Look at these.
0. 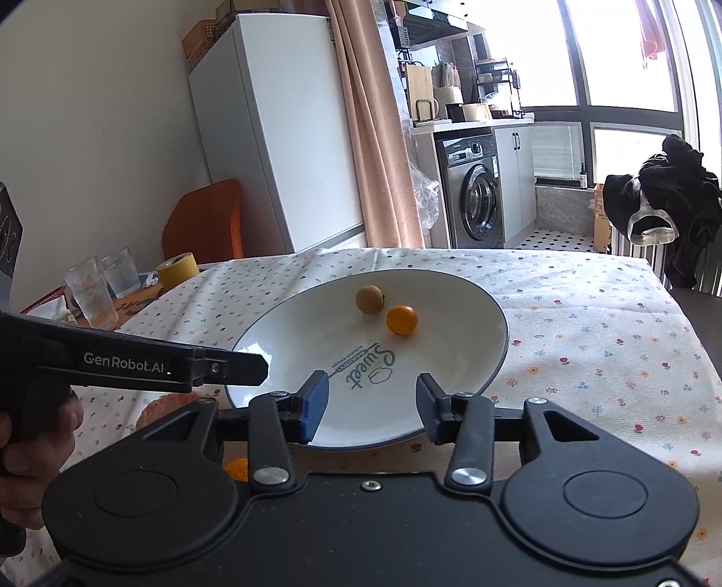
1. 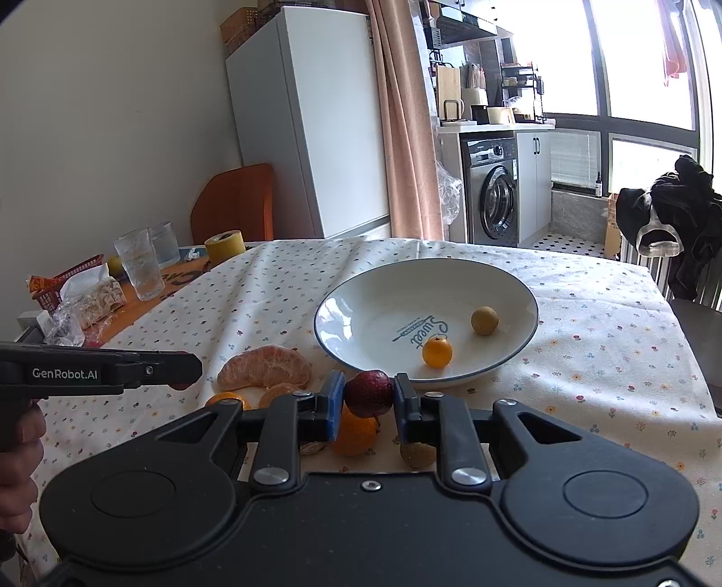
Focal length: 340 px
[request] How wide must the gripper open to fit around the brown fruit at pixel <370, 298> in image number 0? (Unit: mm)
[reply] Around 28 millimetres, I'd say.
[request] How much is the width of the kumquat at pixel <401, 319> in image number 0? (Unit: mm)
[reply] About 26 millimetres.
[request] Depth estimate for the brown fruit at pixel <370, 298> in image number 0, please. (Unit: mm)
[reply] Maybe 304 millimetres.
